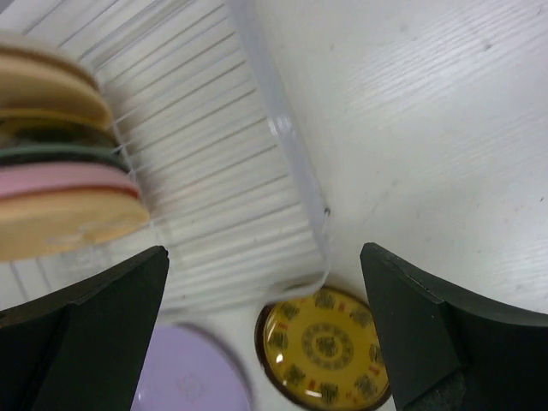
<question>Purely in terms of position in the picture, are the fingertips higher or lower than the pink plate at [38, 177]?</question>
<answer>In the picture, the fingertips appear lower than the pink plate at [38, 177].</answer>
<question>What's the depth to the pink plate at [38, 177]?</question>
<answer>It's roughly 25.7 centimetres from the lens.</answer>
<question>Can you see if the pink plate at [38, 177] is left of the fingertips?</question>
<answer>Yes</answer>
